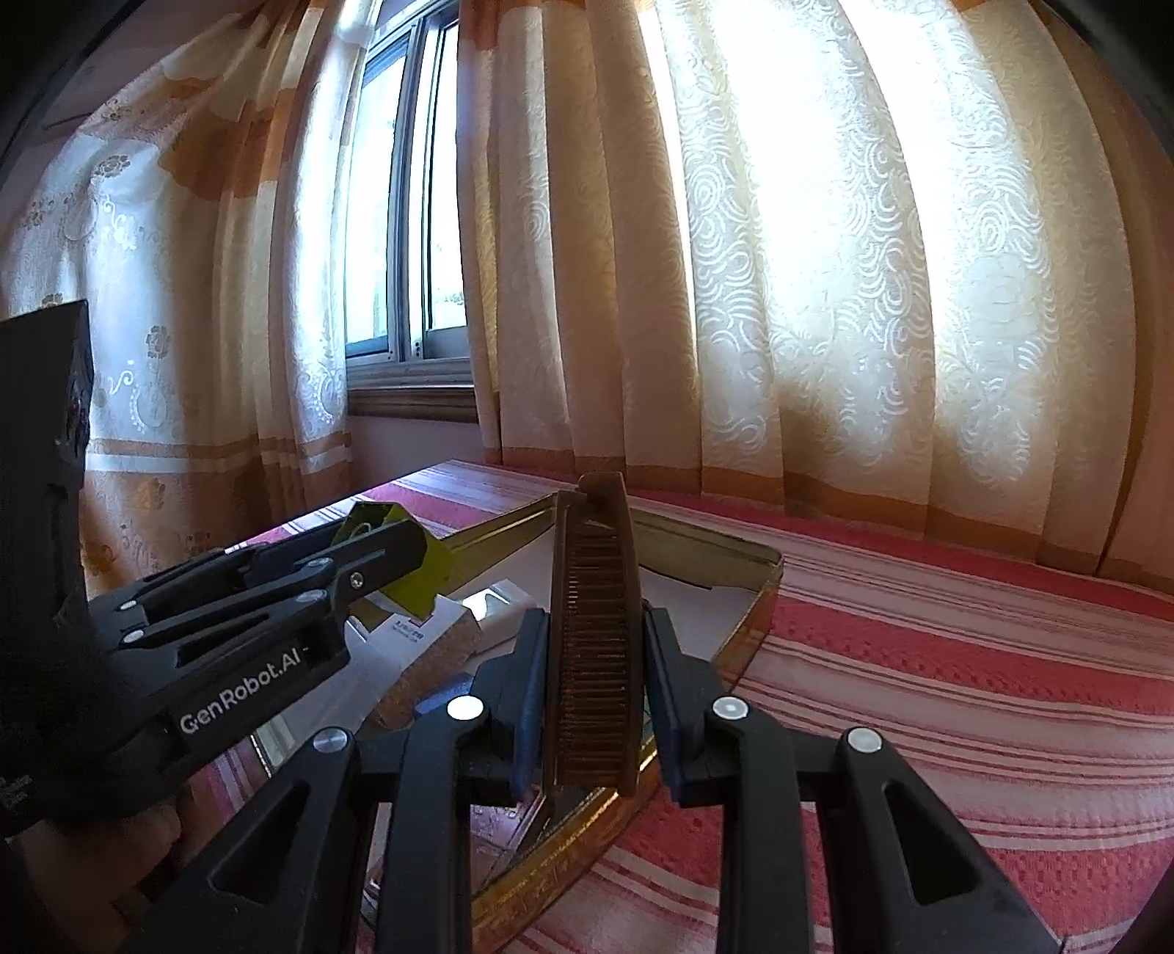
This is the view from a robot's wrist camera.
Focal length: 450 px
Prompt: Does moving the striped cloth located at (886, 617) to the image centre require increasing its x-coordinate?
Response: no

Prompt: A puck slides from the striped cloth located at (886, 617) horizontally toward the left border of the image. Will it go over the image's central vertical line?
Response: yes

